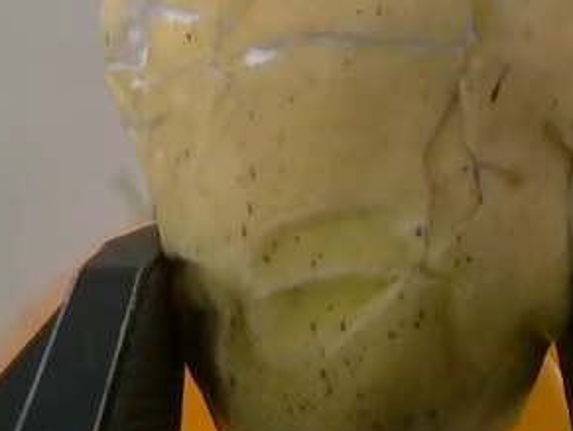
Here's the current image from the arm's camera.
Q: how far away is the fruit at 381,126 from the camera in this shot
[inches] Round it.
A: 3 inches
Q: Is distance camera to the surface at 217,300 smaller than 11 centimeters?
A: Yes
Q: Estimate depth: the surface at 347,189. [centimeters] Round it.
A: 7 centimeters
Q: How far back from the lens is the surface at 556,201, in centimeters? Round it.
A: 7 centimeters
